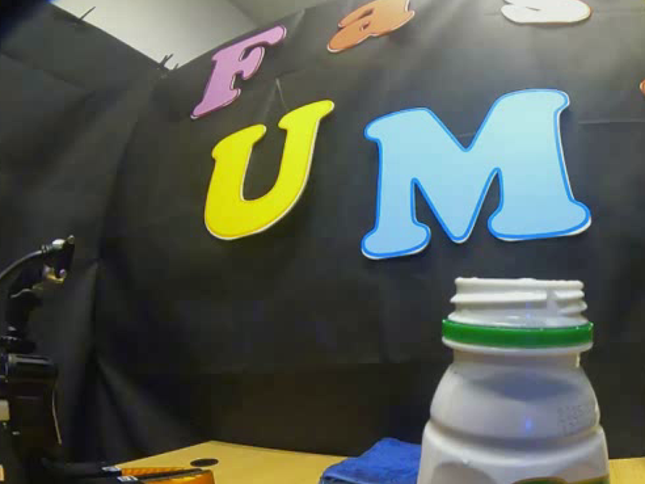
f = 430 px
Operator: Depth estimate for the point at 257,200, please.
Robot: Depth: 33.0 in.
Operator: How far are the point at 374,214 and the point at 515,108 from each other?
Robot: Approximately 12.2 in.
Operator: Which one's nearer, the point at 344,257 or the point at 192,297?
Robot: I'd say the point at 344,257.
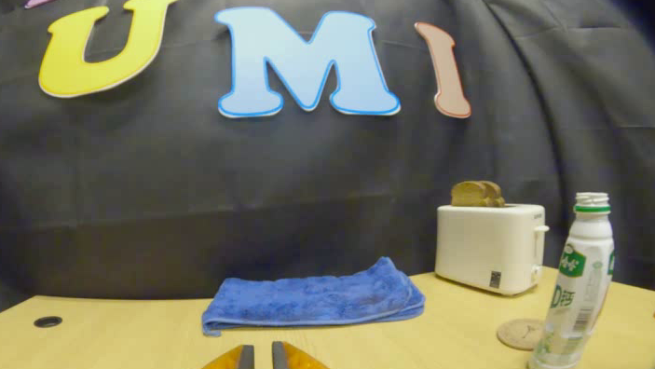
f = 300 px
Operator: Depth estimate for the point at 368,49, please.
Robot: Depth: 25.5 in.
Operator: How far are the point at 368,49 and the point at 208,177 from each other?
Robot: Approximately 19.6 in.
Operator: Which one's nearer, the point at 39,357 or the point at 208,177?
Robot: I'd say the point at 39,357.
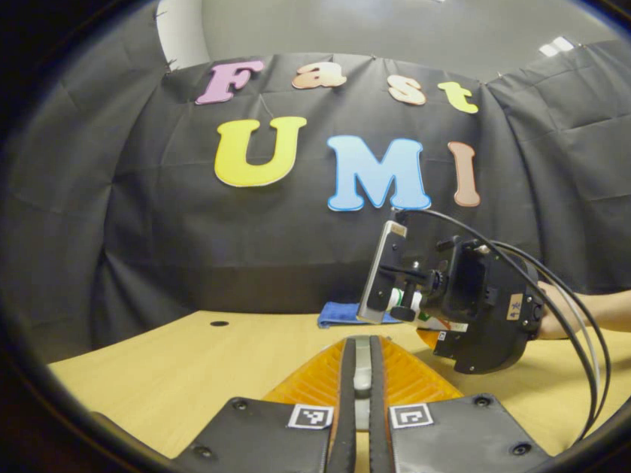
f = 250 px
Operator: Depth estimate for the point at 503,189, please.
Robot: Depth: 32.2 in.
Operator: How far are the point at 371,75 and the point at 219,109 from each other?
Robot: Approximately 30.9 in.
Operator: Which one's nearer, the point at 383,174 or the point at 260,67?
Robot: I'd say the point at 383,174.
